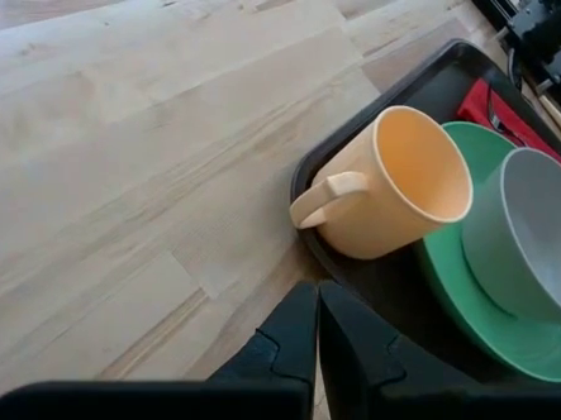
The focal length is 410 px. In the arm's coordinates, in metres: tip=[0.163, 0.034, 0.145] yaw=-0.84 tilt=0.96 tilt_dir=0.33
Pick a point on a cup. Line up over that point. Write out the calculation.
Cup: at (389, 191)
Where the gripper would land: (168, 381)
Error right in the image: about 0.097 m
Error up in the image: about 0.107 m
Image right, in the arm's axes = (cos(yaw), sin(yaw)) = (cos(-0.84), sin(-0.84)) = (0.667, -0.745)
Image up, in the arm's axes = (-sin(yaw), cos(yaw)) = (0.745, 0.667)
Move = error right * image right + error up * image up = 0.097 * (0.667, -0.745) + 0.107 * (0.745, 0.667) = (0.144, -0.001) m
Goal = tip + move = (0.163, 0.034) + (0.144, -0.001) = (0.307, 0.033) m
Length of the move = sqrt(0.144^2 + (-0.001)^2) = 0.144 m
Lined up before moving (within 0.02 m)? 0.144 >= 0.02, so no
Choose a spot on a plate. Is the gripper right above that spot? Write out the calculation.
Plate: at (552, 352)
Where the gripper would land: (168, 381)
Error right in the image: about 0.332 m
Error up in the image: about 0.045 m
Image right, in the arm's axes = (cos(yaw), sin(yaw)) = (cos(-0.84), sin(-0.84)) = (0.667, -0.745)
Image up, in the arm's axes = (-sin(yaw), cos(yaw)) = (0.745, 0.667)
Move = error right * image right + error up * image up = 0.332 * (0.667, -0.745) + 0.045 * (0.745, 0.667) = (0.255, -0.217) m
Goal = tip + move = (0.163, 0.034) + (0.255, -0.217) = (0.418, -0.183) m
Length of the move = sqrt(0.255^2 + (-0.217)^2) = 0.335 m
Lined up (within 0.02 m)? 0.335 >= 0.02, so no
